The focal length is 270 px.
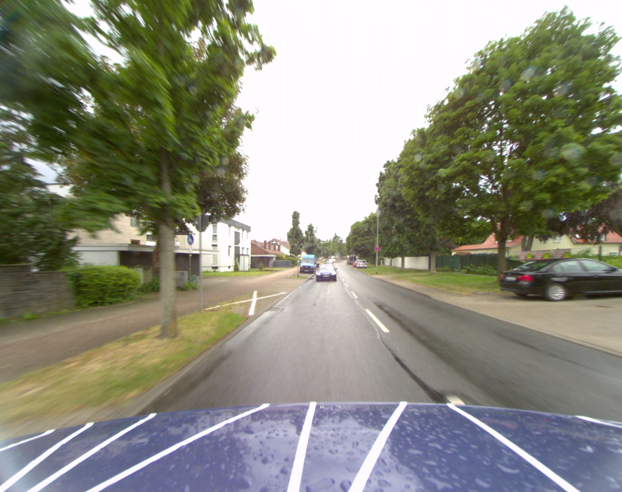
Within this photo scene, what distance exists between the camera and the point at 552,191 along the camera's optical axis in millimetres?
9698

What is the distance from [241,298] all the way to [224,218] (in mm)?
4982

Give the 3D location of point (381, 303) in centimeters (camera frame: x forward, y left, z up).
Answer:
(1114, -297, -246)

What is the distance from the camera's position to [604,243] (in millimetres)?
38932

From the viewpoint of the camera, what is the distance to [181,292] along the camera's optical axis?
1429 centimetres

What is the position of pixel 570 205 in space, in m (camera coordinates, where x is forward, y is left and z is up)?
(10.07, -9.70, 1.48)

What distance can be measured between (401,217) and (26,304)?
71.4 ft

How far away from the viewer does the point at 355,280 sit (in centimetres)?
2628

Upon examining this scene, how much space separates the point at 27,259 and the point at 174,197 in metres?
5.71

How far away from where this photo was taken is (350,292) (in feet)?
51.3

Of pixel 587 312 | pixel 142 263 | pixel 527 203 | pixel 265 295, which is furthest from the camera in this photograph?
pixel 142 263

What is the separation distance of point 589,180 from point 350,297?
10.5 metres

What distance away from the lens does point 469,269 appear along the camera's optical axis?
24.8 meters

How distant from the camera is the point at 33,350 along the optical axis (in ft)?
15.7

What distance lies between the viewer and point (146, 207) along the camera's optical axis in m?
4.42

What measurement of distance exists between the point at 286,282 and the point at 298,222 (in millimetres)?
8030

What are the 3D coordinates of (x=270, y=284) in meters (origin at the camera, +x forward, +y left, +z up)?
(20.10, 3.07, -2.92)

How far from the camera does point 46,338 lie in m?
5.56

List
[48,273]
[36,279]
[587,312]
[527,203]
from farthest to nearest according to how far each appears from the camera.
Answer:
[527,203]
[48,273]
[587,312]
[36,279]

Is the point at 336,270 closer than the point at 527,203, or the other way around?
the point at 527,203

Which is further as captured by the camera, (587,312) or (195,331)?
(587,312)

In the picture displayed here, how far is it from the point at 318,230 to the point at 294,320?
3591 centimetres

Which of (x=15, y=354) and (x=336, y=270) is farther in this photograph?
(x=336, y=270)
